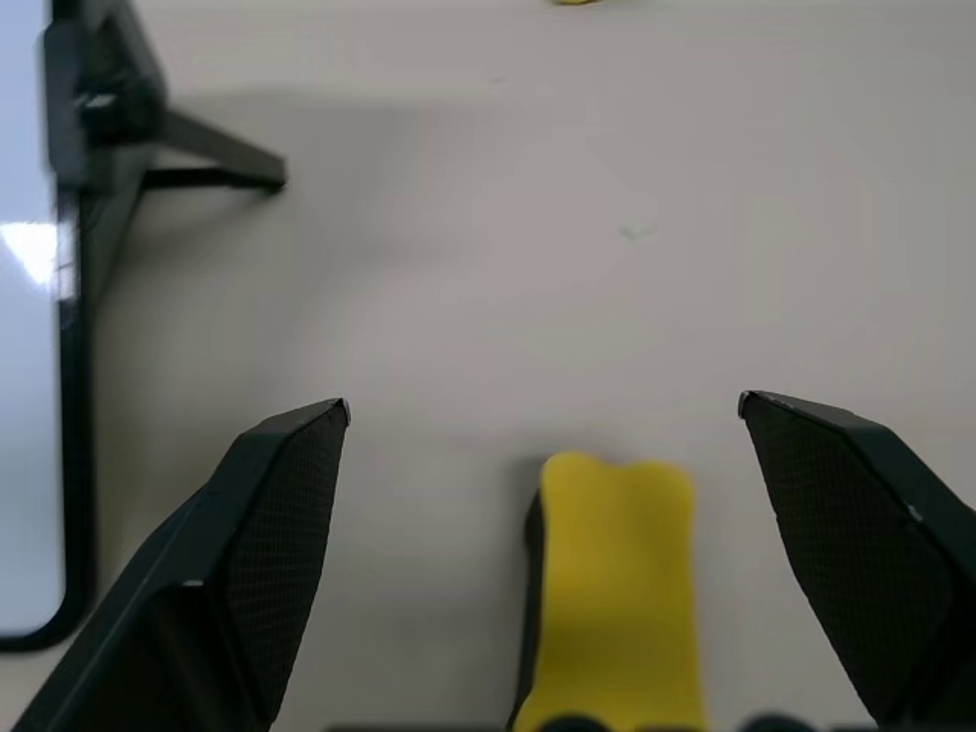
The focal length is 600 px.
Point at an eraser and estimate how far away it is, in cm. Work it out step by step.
Pixel: (613, 587)
Edge pixels: (528, 592), (694, 592)
Apparent size = 694 - 528 = 166 px
True size ~ 3.5 cm
Depth = focal length * true size / apparent size = 600 * 3.5 / 166 = 12.7 cm
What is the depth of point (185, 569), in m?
0.06
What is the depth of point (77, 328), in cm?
11.7
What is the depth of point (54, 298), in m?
0.12
